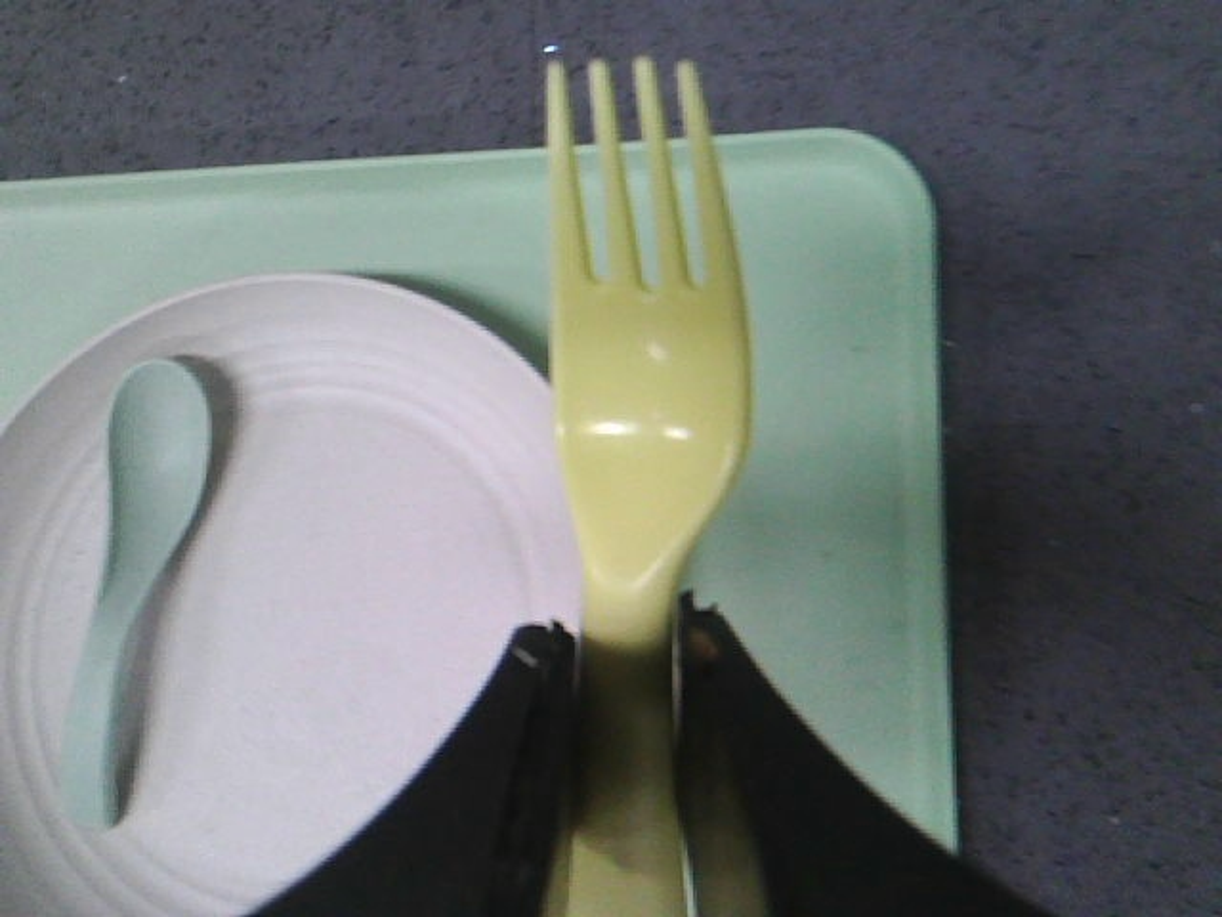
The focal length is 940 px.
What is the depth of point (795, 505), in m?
0.295
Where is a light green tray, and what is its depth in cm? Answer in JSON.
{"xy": [821, 558], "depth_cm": 29.2}
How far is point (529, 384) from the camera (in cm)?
28.9
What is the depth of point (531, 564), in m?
0.302
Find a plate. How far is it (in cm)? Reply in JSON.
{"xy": [384, 530], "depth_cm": 31.0}
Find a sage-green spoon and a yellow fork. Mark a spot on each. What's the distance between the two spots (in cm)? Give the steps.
Sage-green spoon: at (159, 457), depth ≈ 32.1 cm
Yellow fork: at (652, 362), depth ≈ 11.4 cm
Gap across the image ≈ 15.8 cm
Depth gap = 32.1 - 11.4 = 20.7 cm
Straight-line distance = √(gap across the image² + depth gap²) = √(15.8² + 20.7²) = 26.0 cm
